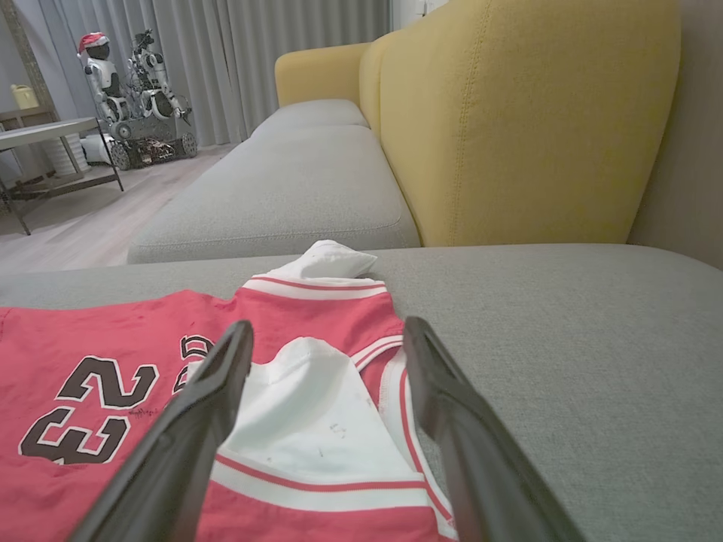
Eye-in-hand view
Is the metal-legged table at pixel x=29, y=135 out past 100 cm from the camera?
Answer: yes
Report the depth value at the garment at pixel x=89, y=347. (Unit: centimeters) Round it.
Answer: 29 cm, roughly.
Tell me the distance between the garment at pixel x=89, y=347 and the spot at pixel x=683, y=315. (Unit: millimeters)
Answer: approx 517 mm
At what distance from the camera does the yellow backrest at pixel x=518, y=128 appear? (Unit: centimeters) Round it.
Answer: I'd say 53 cm.
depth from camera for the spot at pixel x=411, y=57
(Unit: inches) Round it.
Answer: Estimated at 33 in.
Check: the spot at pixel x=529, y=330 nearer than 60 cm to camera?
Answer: yes
